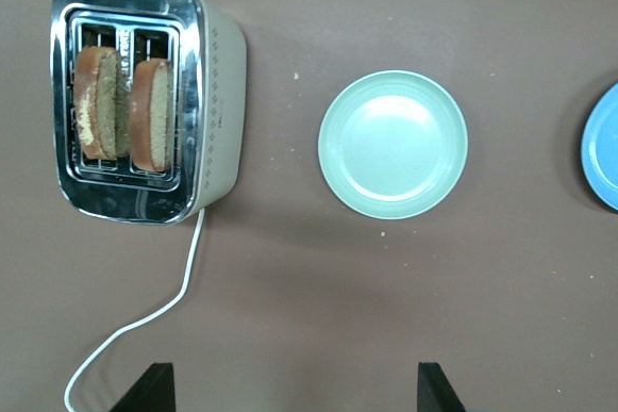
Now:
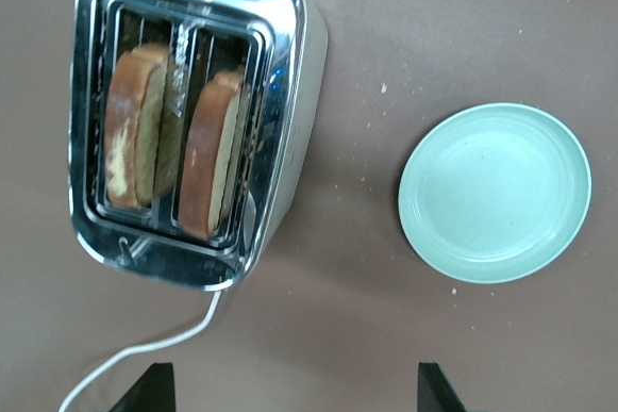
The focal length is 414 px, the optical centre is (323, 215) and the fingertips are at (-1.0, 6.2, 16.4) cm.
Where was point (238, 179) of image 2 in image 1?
[175, 133]
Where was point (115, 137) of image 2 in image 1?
[81, 100]
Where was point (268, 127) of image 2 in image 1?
[189, 90]
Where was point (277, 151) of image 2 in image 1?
[198, 108]
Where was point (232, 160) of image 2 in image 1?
[168, 119]
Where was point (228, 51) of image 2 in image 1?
[161, 51]
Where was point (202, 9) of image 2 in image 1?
[135, 17]
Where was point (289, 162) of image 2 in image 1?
[217, 124]
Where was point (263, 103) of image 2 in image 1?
[183, 74]
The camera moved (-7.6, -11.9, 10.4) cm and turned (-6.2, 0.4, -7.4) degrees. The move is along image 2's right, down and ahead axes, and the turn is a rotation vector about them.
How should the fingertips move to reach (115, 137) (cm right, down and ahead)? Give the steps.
Match in image 1: (81, 100)
Lens distortion: small
With the camera's turn undone = (81, 100) rotated by (6.2, -0.4, 7.4) degrees = (88, 17)
Shift in y = 17 - 137 = -120 px
Pixels from centre = 17 - 215 = -198 px
Depth = (focal length * move down - pixels from centre * move ahead) / shift = (414 * (-11.9) - (-198) * 10.4) / (-120) = (-4926.6 - (-2059.2)) / (-120) = -2867.4 / (-120) = 23.9 cm
Right of the camera = (x - centre x) * depth / focal length = (115 - 323) * 23.9 / 414 = -12.0 cm
Down from the camera = (y - centre y) * depth / focal length = (137 - 215) * 23.9 / 414 = -4.5 cm
Offset = (right, down, depth) - fingertips = (-12.0, -4.5, 23.9) - (-1.0, 6.2, 16.4) = (-11.0, -10.7, 7.5) cm
Between the fingers? no
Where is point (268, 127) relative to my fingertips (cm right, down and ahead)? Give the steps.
Match in image 1: (189, 90)
Lens distortion: small
With the camera's turn undone = (189, 90) rotated by (6.2, -0.4, 7.4) degrees = (201, 22)
Shift in y = 22 - 127 = -105 px
Pixels from centre = 22 - 215 = -193 px
Depth = (focal length * move down - pixels from centre * move ahead) / shift = (414 * (-11.9) - (-193) * 10.4) / (-105) = (-4926.6 - (-2007.2)) / (-105) = -2919.4 / (-105) = 27.8 cm
Right of the camera = (x - centre x) * depth / focal length = (268 - 323) * 27.8 / 414 = -3.7 cm
Down from the camera = (y - centre y) * depth / focal length = (127 - 215) * 27.8 / 414 = -5.9 cm
Offset = (right, down, depth) - fingertips = (-3.7, -5.9, 27.8) - (-1.0, 6.2, 16.4) = (-2.7, -12.1, 11.4) cm
Between the fingers? no
